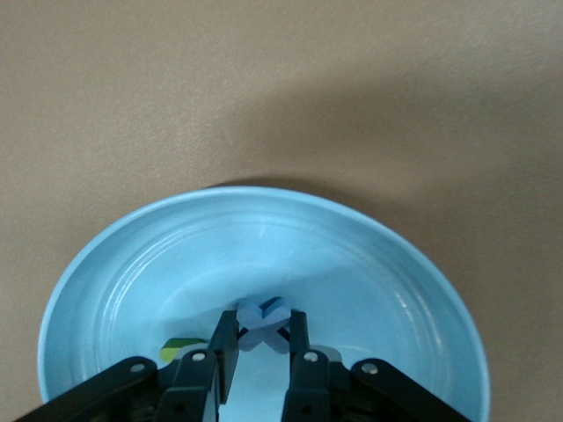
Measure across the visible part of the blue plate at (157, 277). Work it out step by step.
Actual span ≈ 16.7 cm
Edges: (54, 289), (465, 308)
Span in pixels = √((465 − 54)² + (308 − 289)²) = 411 px
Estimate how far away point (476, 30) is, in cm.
13.0
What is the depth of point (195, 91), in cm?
14.5
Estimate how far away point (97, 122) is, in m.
0.151
